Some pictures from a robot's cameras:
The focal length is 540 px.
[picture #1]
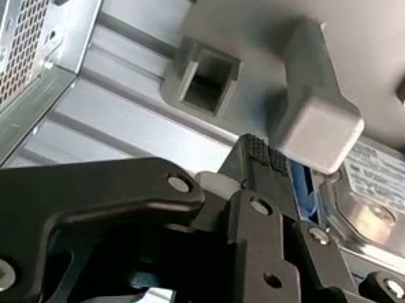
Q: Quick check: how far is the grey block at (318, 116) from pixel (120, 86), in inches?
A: 7.5
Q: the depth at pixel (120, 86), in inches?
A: 14.9
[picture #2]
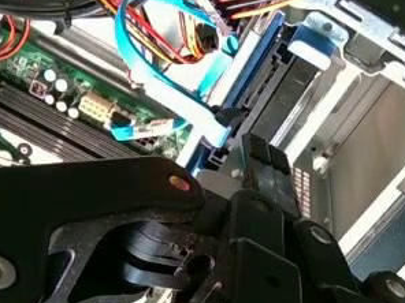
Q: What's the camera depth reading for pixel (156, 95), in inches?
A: 8.0
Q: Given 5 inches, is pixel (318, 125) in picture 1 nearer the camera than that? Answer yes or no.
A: No.
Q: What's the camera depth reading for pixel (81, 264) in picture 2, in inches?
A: 3.8
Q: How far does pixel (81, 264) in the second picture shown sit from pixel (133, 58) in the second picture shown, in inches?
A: 4.7
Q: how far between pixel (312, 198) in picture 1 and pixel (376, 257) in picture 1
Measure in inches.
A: 1.6
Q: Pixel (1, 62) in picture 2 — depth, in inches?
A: 15.5
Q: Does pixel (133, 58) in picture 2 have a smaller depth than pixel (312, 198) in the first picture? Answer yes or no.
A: Yes.
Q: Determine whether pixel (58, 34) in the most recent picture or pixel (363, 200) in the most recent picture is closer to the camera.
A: pixel (363, 200) in the most recent picture
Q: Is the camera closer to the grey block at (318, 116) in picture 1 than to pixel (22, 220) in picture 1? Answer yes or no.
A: No.
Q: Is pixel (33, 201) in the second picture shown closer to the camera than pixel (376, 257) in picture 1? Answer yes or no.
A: Yes.
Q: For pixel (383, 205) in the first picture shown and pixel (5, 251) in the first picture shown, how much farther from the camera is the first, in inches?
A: 8.1
